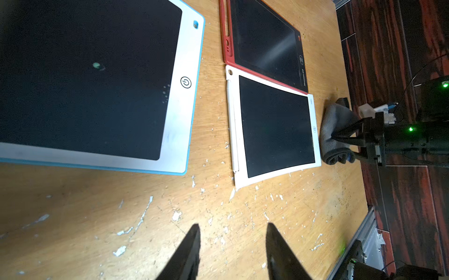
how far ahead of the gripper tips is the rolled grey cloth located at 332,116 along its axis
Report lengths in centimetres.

31.7 centimetres

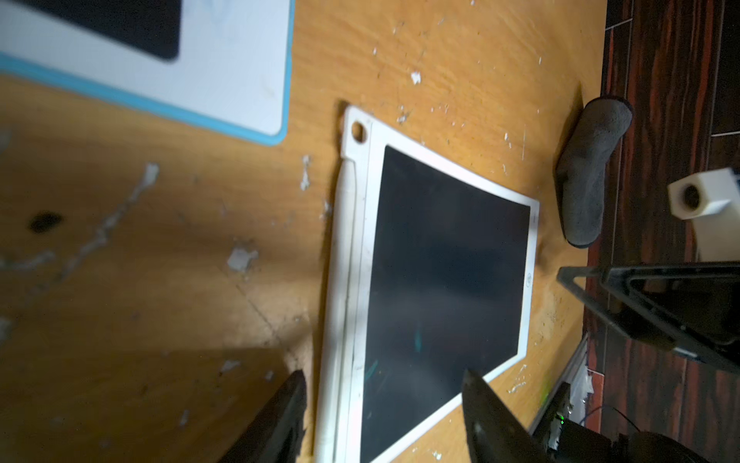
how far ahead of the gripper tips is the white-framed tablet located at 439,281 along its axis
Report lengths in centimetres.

6.9 centimetres

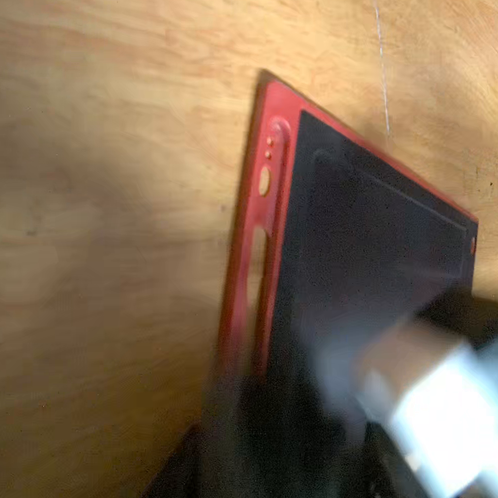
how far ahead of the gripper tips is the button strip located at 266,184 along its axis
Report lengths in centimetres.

4.2 centimetres

